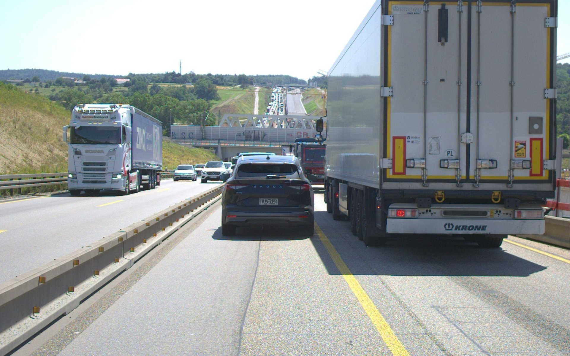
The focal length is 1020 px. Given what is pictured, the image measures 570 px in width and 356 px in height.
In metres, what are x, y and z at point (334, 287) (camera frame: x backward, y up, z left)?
(-12.08, -1.33, -0.61)

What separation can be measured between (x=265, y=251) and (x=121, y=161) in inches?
1130

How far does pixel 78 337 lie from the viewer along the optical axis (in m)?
8.53

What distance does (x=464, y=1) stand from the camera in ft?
47.6

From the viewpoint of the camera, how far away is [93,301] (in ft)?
35.1

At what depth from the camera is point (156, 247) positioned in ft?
53.0

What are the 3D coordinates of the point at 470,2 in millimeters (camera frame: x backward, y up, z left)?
(-14353, 2417, -2646)

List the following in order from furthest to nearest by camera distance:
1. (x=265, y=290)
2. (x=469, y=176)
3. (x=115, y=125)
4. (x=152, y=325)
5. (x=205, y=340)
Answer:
1. (x=115, y=125)
2. (x=469, y=176)
3. (x=265, y=290)
4. (x=152, y=325)
5. (x=205, y=340)

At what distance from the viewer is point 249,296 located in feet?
36.6

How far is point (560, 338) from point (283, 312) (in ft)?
8.91

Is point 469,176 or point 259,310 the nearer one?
point 259,310

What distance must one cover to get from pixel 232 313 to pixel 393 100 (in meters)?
5.51

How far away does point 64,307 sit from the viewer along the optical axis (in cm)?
936

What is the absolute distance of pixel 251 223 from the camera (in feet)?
62.2

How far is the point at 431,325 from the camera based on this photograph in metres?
9.42

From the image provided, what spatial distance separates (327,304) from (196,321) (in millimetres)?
1675

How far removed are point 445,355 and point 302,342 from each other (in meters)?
1.22

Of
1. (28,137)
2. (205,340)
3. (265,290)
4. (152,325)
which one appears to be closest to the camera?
(205,340)

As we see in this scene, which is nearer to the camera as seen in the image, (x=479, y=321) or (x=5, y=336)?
(x=5, y=336)

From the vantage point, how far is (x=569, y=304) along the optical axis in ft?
35.5

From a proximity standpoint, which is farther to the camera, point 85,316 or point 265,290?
point 265,290

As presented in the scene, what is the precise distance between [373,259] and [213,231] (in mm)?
6508

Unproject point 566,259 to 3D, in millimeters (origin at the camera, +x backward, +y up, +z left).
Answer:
(-15837, -1314, -4416)
